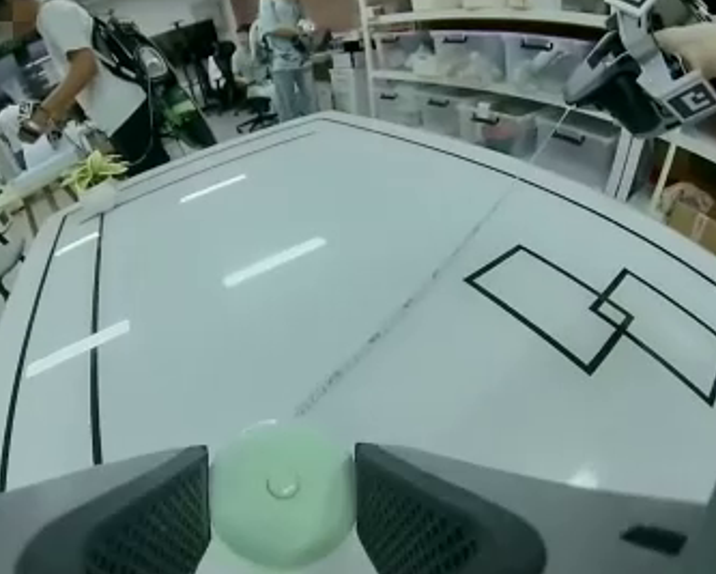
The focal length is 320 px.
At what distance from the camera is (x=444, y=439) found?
0.146 metres

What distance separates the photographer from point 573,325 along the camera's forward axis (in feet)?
0.639

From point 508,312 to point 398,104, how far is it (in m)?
2.695

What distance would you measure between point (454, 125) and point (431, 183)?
217.6 centimetres

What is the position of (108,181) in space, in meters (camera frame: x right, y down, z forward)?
(-0.333, -0.150, 0.350)

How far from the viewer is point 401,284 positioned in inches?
8.98

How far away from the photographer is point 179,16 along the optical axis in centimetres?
385.5

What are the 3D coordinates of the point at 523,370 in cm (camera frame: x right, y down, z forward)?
(9.1, 4.5, 17.3)

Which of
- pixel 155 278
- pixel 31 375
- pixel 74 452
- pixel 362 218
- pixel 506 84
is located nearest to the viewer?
pixel 74 452

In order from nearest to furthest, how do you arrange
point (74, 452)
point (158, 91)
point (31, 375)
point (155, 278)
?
point (74, 452)
point (31, 375)
point (155, 278)
point (158, 91)

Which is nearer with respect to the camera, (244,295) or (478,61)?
(244,295)

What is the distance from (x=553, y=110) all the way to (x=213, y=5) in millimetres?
5599

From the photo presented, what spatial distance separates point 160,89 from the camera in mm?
1120

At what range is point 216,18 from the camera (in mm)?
4258

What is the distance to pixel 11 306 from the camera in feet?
0.730

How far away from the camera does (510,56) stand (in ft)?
5.133

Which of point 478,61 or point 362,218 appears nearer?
point 362,218

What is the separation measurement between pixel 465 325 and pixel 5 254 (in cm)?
215.0

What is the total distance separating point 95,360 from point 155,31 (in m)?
6.234

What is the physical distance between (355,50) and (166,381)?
3.572 meters

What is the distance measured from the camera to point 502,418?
0.503 feet

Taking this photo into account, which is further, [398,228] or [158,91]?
[158,91]

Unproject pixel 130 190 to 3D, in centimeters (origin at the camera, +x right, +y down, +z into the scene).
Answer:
(-35.5, -16.0, 42.4)
